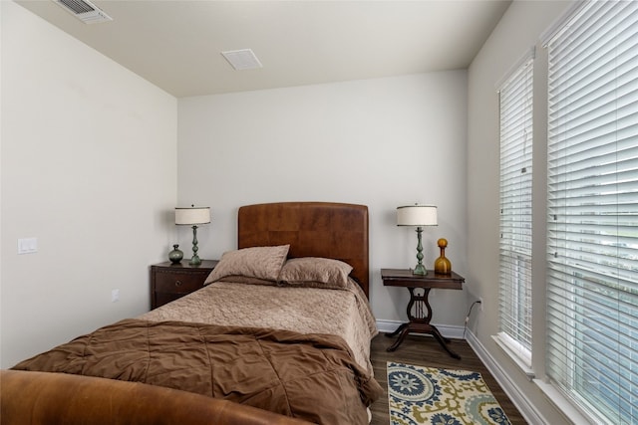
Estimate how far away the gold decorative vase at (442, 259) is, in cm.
261.7
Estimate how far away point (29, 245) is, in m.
2.01
